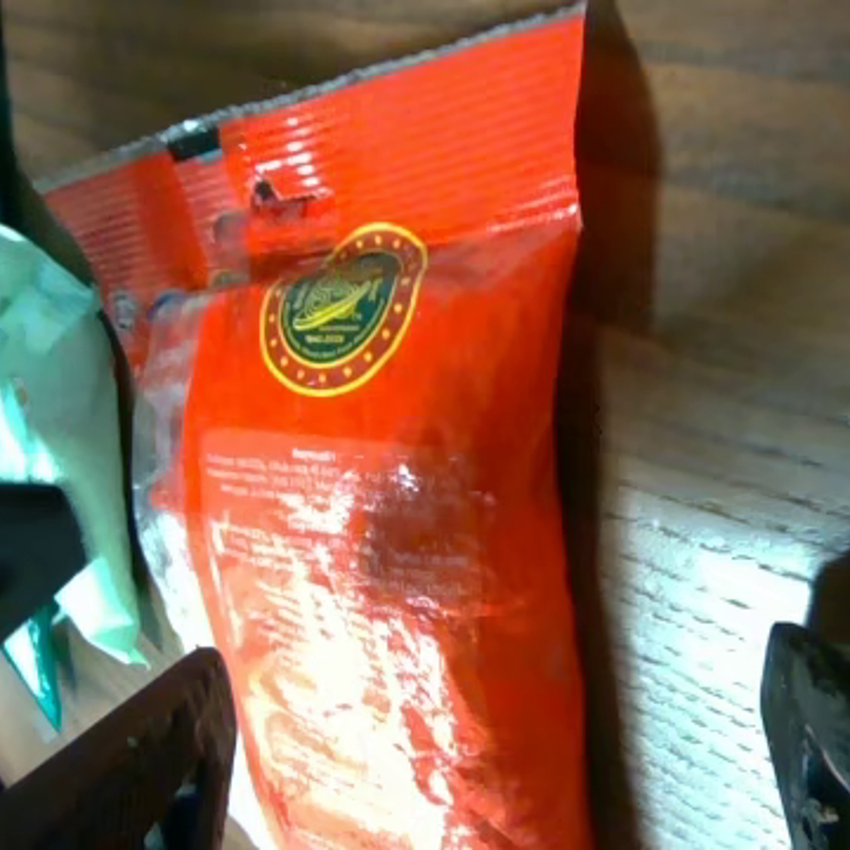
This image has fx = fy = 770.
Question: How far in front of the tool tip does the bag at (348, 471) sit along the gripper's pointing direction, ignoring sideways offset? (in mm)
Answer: about 22 mm

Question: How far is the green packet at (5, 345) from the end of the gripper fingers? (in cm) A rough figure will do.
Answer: about 17 cm

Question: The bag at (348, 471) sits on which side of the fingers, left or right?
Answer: left

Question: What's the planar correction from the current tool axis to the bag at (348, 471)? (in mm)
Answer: 18 mm to the left / 21 mm up

